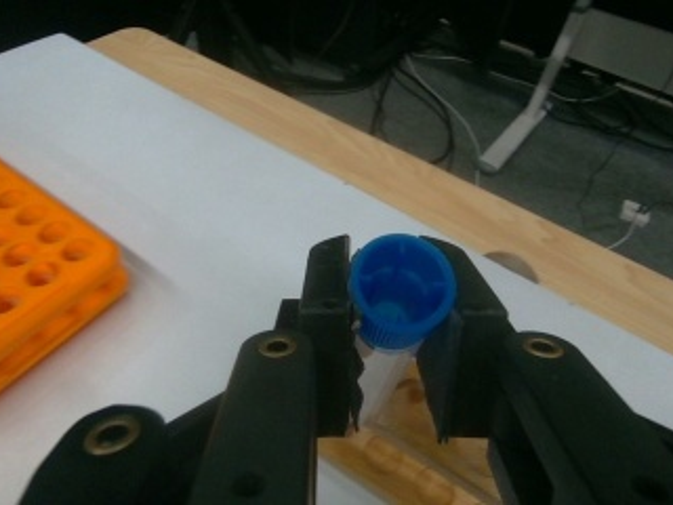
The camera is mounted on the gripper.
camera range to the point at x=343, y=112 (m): 1.6
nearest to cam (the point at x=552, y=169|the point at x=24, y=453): point at x=24, y=453
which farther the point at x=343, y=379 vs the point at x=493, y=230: point at x=493, y=230
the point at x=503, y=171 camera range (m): 1.4
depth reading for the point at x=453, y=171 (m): 1.4
